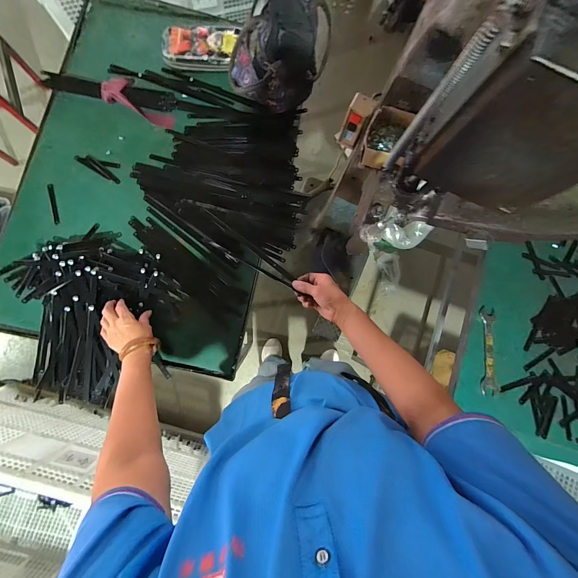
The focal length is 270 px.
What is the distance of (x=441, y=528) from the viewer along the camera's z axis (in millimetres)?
212

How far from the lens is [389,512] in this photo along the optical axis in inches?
8.99

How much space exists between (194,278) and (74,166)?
16.65 inches

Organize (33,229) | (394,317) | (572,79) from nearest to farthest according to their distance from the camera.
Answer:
(572,79) < (33,229) < (394,317)

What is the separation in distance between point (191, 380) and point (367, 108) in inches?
55.67

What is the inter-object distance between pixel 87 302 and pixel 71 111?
0.51 meters

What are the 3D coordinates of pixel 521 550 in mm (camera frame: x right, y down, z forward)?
(160, 180, 188)

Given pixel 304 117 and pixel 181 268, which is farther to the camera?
pixel 304 117

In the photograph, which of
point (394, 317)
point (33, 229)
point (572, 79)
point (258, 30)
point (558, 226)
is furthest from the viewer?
point (394, 317)

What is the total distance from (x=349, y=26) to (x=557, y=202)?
7.056 feet

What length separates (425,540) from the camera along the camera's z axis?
206mm

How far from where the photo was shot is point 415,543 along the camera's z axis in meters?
0.20

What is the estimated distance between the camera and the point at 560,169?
7.52 inches

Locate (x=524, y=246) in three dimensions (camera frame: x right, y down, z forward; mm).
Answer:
(593, -106, 690)

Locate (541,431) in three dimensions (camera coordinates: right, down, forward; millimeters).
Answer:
(595, 335, 647)

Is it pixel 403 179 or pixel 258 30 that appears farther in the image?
pixel 258 30

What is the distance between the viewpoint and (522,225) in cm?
26.5

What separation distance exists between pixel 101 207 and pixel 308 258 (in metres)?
0.96

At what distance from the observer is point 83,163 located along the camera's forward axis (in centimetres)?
70.9

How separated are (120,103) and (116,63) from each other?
12.5 centimetres

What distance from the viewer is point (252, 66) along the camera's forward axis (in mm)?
645

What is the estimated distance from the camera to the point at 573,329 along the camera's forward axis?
2.234ft
